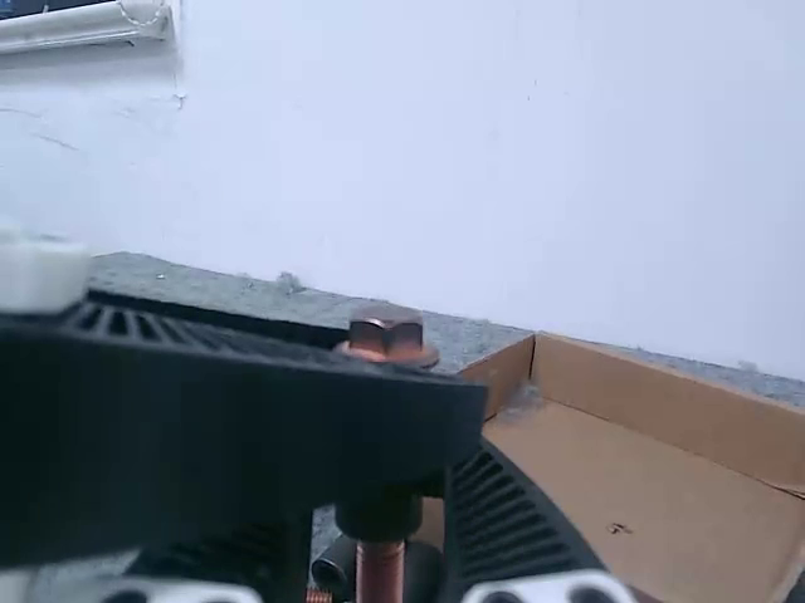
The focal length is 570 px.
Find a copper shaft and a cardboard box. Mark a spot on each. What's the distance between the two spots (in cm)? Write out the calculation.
Copper shaft: pixel (381, 559), depth ≈ 12.1 cm
Cardboard box: pixel (674, 470), depth ≈ 29.8 cm
Offset in the image plane ≈ 14.7 cm
Depth offset = 29.8 − 12.1 = 17.7 cm
Straight-line distance = √(offset in the image plane² + depth offset²) = √(14.7² + 17.7²) = 23.0 cm
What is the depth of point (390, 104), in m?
0.496
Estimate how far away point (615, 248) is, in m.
0.442
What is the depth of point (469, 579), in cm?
8.1
